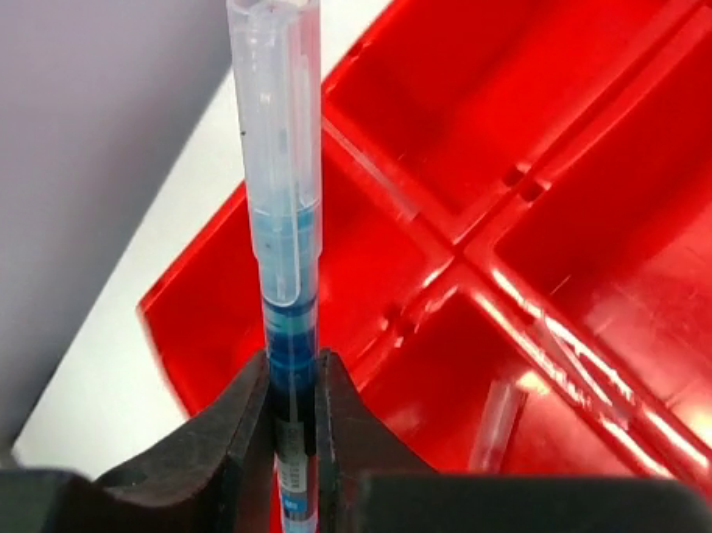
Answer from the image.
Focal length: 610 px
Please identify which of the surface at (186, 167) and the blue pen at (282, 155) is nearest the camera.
The blue pen at (282, 155).
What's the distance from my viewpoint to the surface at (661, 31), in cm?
About 22.6 cm.
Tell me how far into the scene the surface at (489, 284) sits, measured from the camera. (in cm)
About 23.1 cm.
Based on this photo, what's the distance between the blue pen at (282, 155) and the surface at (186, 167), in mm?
About 397 mm.
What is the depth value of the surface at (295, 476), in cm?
About 13.7 cm.
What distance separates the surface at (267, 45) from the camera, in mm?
About 75 mm.
